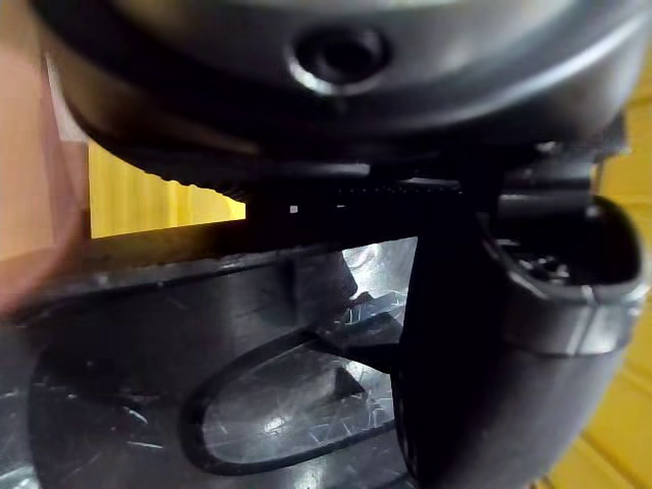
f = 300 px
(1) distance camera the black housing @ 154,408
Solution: Approximately 11.5 cm.
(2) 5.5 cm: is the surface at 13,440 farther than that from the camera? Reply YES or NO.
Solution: YES.
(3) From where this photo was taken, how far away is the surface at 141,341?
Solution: Approximately 10.3 cm.
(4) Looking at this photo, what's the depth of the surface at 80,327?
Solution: Approximately 9.5 cm.
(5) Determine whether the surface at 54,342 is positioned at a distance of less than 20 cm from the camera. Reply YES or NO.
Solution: YES.
